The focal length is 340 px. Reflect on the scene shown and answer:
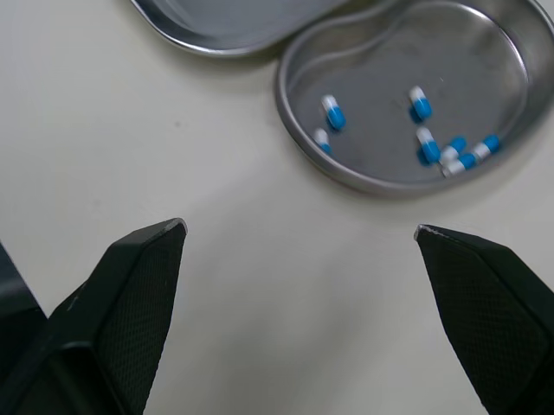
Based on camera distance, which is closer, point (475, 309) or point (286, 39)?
point (475, 309)

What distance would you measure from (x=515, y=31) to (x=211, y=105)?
7.80 inches

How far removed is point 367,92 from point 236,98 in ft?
0.253

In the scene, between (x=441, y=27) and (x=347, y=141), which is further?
(x=441, y=27)

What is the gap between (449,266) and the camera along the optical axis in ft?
0.276

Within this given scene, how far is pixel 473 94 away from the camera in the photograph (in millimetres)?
207

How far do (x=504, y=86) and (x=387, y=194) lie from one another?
0.416ft

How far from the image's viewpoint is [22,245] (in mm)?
160

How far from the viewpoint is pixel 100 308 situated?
2.25 inches

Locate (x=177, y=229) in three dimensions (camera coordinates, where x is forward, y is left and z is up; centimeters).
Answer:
(9.3, 2.7, -0.5)

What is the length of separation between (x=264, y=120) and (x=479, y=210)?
0.418 feet

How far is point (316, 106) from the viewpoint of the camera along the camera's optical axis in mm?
190

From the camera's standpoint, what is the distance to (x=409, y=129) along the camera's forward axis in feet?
0.636

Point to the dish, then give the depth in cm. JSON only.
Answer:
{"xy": [346, 60], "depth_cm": 19.8}

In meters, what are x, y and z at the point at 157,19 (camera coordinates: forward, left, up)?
(0.180, 0.065, 0.104)

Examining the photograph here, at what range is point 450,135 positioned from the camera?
19.5 cm

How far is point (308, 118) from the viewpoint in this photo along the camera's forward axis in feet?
0.617

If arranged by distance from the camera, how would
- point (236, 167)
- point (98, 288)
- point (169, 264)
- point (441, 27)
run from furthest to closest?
point (441, 27)
point (236, 167)
point (169, 264)
point (98, 288)
